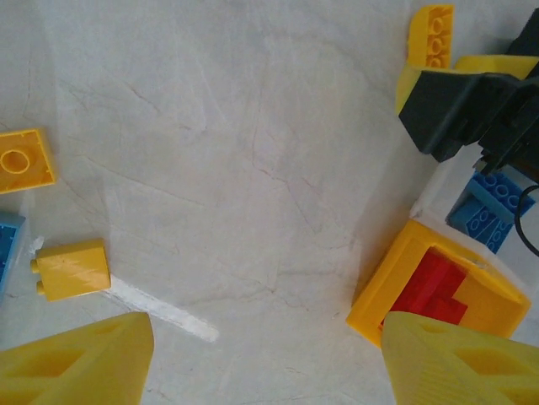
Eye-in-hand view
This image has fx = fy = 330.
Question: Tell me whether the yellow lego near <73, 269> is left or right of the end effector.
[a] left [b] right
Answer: a

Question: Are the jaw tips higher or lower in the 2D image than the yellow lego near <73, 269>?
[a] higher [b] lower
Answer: b

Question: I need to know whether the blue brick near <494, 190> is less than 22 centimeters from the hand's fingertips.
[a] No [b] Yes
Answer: a

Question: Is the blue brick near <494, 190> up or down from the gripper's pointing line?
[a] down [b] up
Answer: a

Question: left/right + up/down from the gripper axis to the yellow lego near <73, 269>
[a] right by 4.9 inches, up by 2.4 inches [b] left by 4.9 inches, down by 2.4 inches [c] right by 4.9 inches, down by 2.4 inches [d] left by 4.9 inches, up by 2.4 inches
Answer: b

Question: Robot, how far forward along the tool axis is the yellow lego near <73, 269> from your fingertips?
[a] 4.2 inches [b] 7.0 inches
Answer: a

